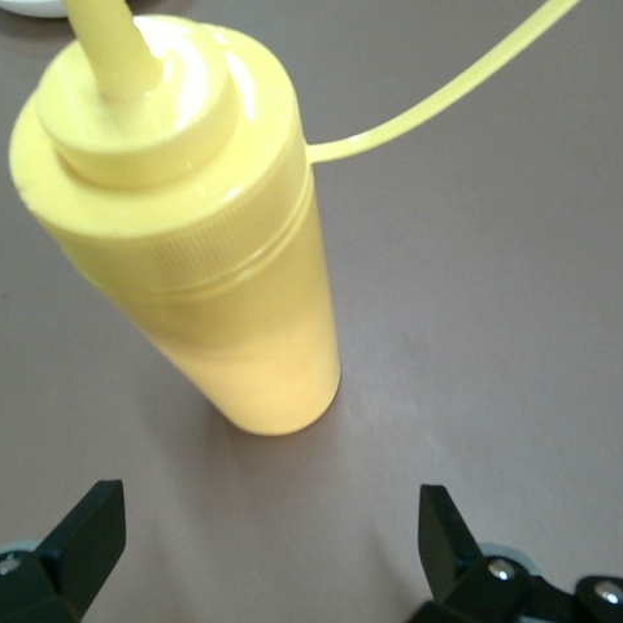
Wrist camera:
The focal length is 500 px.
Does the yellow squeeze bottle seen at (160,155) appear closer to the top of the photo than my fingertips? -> Yes.
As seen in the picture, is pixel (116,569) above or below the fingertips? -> Pixel (116,569) appears below the fingertips in the picture.
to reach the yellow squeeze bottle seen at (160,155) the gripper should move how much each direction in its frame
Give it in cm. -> Roughly 1.6 cm left, 9.6 cm up and 6.5 cm back.
